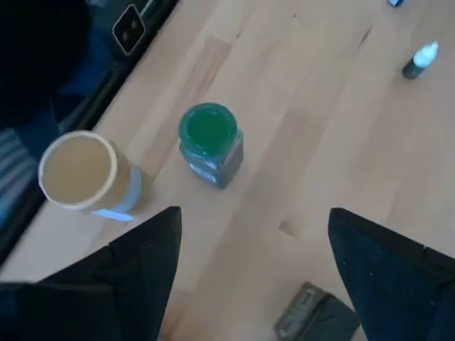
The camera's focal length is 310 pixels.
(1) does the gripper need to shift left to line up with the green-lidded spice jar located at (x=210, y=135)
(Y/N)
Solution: Y
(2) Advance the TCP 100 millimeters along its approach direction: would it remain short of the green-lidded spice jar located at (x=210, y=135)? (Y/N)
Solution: Y
